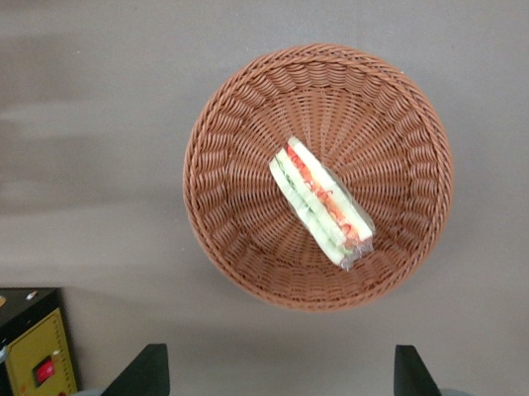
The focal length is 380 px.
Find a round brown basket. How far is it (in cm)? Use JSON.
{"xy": [226, 133], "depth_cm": 43.0}
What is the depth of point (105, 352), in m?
0.540
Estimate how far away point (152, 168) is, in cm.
46.7
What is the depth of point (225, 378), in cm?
55.2
